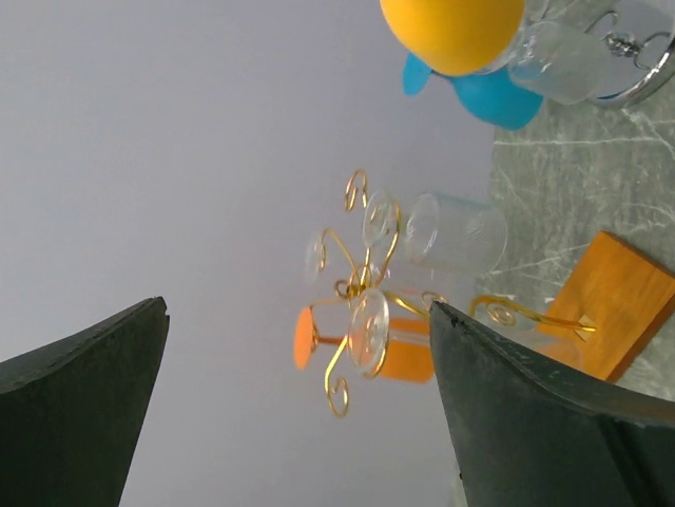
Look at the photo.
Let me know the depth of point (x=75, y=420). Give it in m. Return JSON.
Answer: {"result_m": 0.090}
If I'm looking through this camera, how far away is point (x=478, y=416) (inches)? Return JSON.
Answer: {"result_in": 4.1}
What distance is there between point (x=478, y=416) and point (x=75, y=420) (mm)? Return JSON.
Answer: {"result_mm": 87}
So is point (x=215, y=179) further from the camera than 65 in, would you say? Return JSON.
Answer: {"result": false}
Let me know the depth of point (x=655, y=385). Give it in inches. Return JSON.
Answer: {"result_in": 19.7}
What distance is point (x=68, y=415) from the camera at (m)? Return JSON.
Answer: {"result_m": 0.087}
